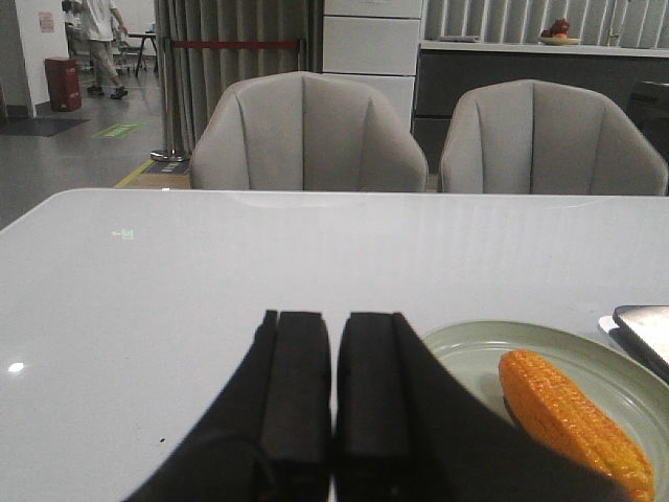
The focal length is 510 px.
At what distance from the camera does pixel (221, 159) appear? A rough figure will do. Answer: Approximately 1.03 m.
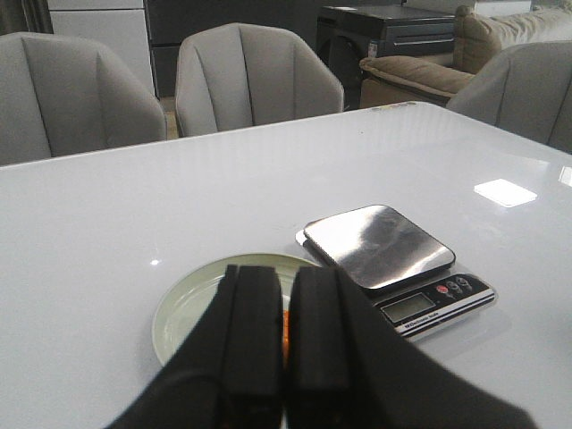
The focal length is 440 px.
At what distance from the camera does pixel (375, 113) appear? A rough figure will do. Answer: Approximately 1.07 m.
